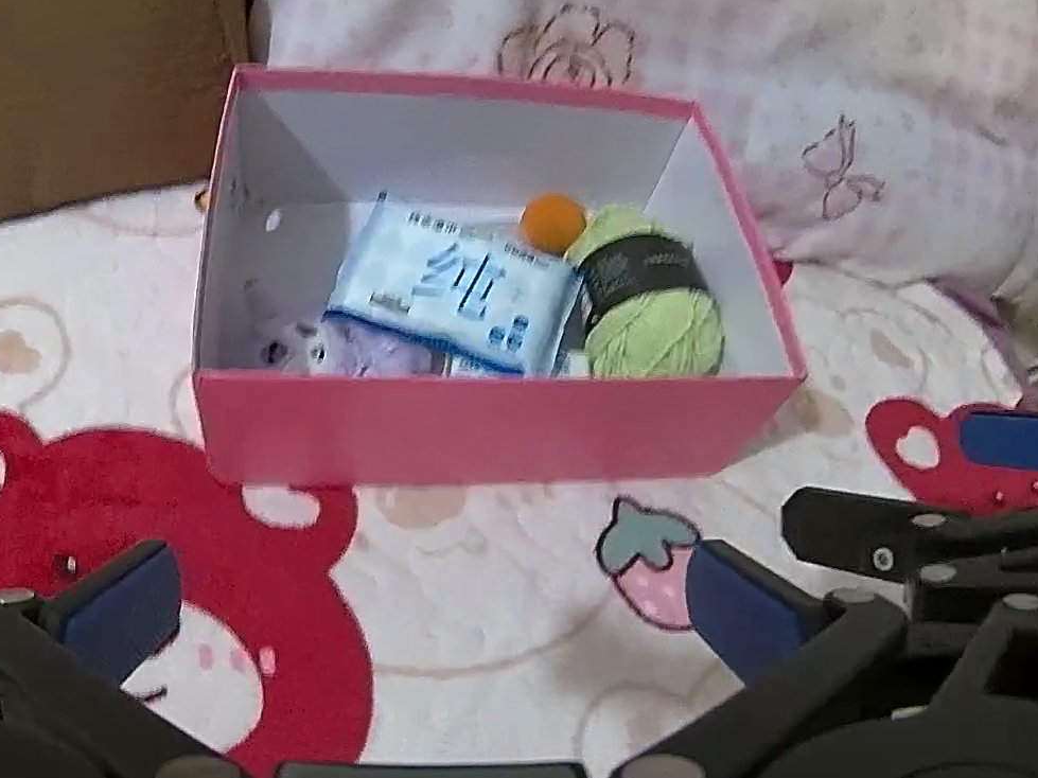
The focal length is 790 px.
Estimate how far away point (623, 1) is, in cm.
44.2
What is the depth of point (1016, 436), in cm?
18.7
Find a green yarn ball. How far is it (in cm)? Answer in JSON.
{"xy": [648, 313], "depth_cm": 40.6}
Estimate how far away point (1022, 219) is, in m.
0.490
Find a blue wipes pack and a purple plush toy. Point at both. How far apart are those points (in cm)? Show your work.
Blue wipes pack: at (453, 293), depth ~ 41.3 cm
Purple plush toy: at (309, 350), depth ~ 40.0 cm
Difference across the image ~ 7.9 cm
Depth difference = 41.3 - 40.0 = 1.3 cm
Total distance = sqrt(difference across the image**2 + depth difference**2) = sqrt(7.9**2 + 1.3**2) = 8.0 cm
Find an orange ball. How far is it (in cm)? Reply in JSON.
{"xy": [550, 217], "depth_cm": 46.5}
